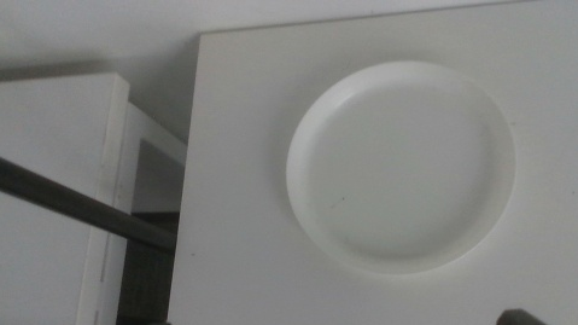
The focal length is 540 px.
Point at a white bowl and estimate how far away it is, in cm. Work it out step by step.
Position in the image: (402, 166)
Endpoints: (305, 112), (496, 221)
Span in pixels = sqrt((496 - 305)^2 + (221 - 112)^2) = 220 px
Actual span: about 18.8 cm
Distance from the camera = focal length * actual span / span in pixels = 540 * 18.8 / 220 = 46.1 cm
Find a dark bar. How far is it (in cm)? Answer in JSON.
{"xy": [47, 195], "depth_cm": 34.5}
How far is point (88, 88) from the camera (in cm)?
57.1
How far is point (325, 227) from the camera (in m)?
0.462
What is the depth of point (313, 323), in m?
0.444
